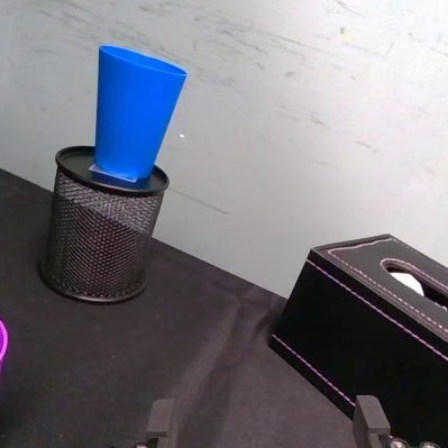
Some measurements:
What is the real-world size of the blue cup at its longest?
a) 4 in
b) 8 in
a
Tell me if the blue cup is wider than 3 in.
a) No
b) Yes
a
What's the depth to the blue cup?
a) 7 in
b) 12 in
b
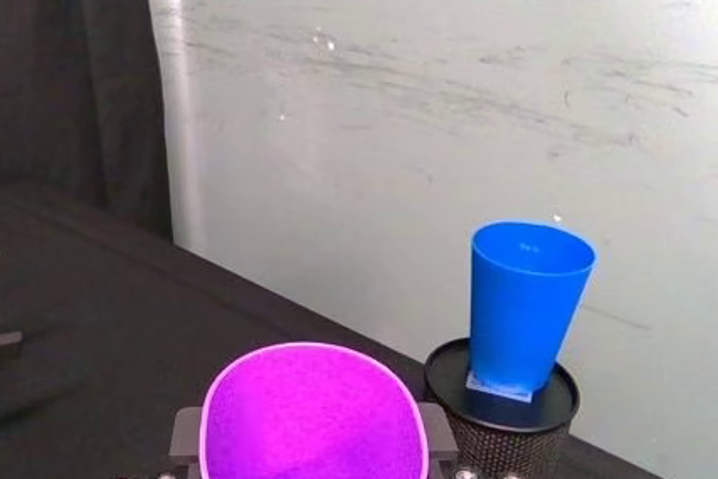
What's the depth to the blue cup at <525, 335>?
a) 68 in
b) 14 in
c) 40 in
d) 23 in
b
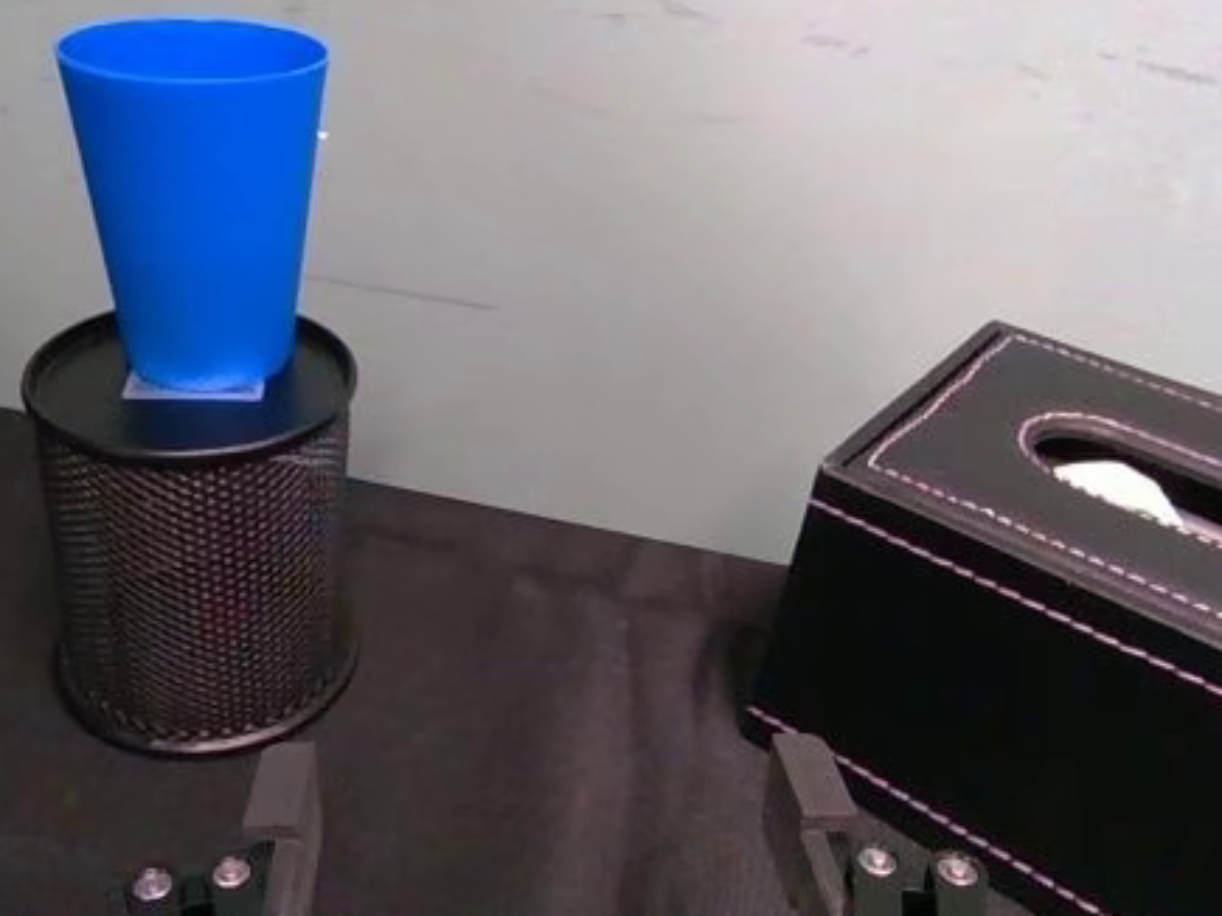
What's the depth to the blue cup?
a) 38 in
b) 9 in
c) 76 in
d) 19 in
b
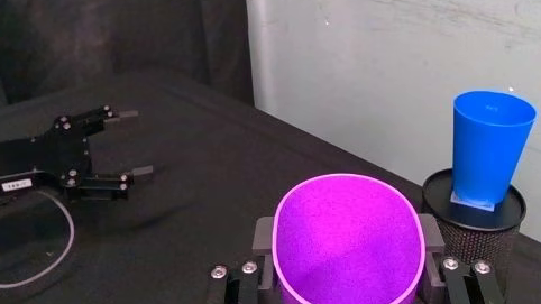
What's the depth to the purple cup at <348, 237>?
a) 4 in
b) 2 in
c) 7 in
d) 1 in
c
